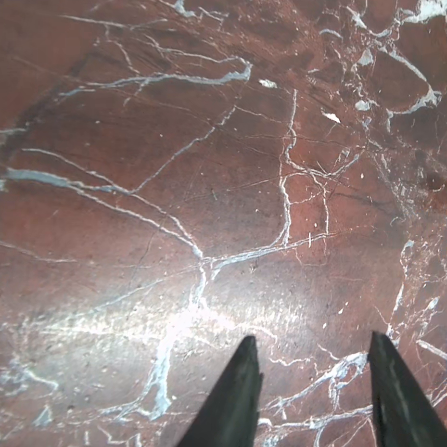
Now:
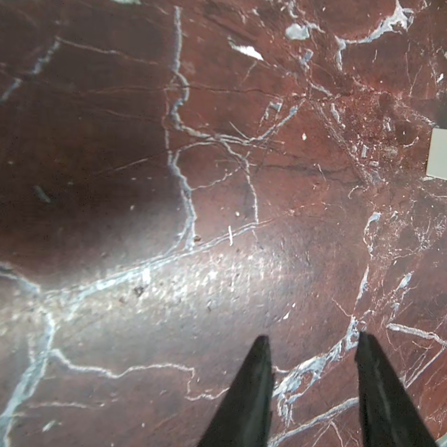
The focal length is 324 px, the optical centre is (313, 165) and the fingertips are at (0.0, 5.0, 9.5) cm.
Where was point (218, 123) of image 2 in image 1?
[310, 161]
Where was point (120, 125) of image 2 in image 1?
[257, 158]
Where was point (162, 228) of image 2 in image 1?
[270, 227]
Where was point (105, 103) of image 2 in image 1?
[251, 144]
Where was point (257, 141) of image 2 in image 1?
[332, 176]
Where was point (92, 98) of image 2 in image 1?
[246, 140]
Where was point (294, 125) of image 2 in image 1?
[356, 167]
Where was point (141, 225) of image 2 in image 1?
[259, 222]
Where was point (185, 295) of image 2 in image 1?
[278, 277]
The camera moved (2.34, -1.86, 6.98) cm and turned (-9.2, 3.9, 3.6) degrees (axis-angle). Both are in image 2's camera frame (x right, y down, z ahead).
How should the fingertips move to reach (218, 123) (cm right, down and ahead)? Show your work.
Match in image 1: (310, 161)
Lens distortion: small
Corrected for the turn = (310, 161) rotated by (9.2, -3.9, -3.6) degrees = (286, 109)
Disparity in x = 286 - 218 = 68 px
Pixels from centre = 286 - 313 = -27 px
Depth = (focal length × move right - pixels from centre × move ahead) / disparity = (324 × 2.34 - (-27) × 6.98) / 68 = (758.16 - (-188.46)) / 68 = 946.62 / 68 = 13.9 cm
Right of the camera = (x - centre x) × depth / focal length = (218 - 313) × 13.9 / 324 = -4.1 cm
Down from the camera = (y - centre y) × depth / focal length = (123 - 165) × 13.9 / 324 = -1.8 cm
From the fingertips = (right, down, depth) - fingertips = (-4.1, -1.8, 13.9) - (0.0, 5.0, 9.5) = (-4.1, -6.8, 4.4) cm
Between the fingers? no
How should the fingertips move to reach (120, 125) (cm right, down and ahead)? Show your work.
Match in image 1: (257, 158)
Lens distortion: small
Corrected for the turn = (257, 158) rotated by (9.2, -3.9, -3.6) degrees = (231, 109)
Disparity in x = 231 - 120 = 111 px
Pixels from centre = 231 - 313 = -82 px
Depth = (focal length × move right - pixels from centre × move ahead) / disparity = (324 × 2.34 - (-82) × 6.98) / 111 = (758.16 - (-572.36)) / 111 = 1330.52 / 111 = 12.0 cm
Right of the camera = (x - centre x) × depth / focal length = (120 - 313) × 12.0 / 324 = -7.1 cm
Down from the camera = (y - centre y) × depth / focal length = (125 - 165) × 12.0 / 324 = -1.5 cm
From the fingertips = (right, down, depth) - fingertips = (-7.1, -1.5, 12.0) - (0.0, 5.0, 9.5) = (-7.1, -6.5, 2.5) cm
Between the fingers? no
